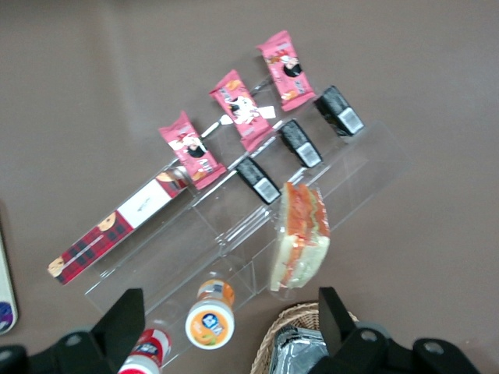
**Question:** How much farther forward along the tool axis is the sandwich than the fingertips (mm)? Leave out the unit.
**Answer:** 162

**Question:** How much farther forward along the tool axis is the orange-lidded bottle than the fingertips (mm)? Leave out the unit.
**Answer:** 171

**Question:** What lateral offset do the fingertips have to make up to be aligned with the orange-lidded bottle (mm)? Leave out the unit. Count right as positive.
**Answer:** -39

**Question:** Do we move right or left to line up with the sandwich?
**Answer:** right

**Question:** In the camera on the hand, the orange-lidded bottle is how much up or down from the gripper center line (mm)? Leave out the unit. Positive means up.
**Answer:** -126

